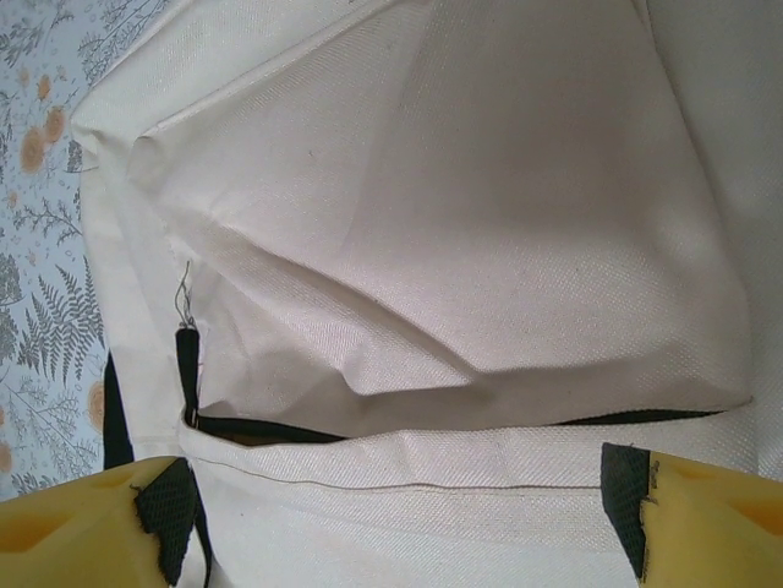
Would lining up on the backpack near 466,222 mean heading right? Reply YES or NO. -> YES
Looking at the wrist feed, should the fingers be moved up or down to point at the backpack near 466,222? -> up
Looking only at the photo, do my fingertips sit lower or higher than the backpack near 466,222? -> lower
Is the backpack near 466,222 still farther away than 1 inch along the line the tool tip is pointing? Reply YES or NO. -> YES
